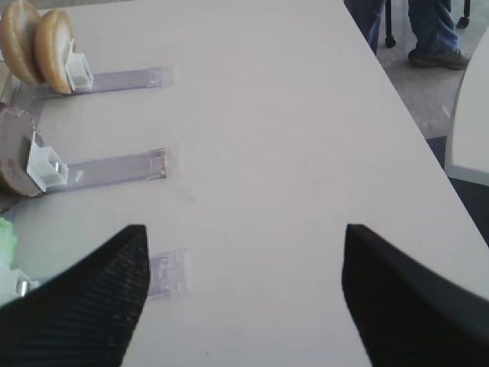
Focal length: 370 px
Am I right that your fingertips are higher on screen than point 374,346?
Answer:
Yes.
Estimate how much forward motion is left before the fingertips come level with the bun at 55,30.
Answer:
About 34.0cm.
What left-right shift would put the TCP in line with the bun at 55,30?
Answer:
Should be 20.9cm left.
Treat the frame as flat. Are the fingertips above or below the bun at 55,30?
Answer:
In the frame, the fingertips are below the bun at 55,30.
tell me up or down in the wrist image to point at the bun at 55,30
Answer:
The gripper should go up.
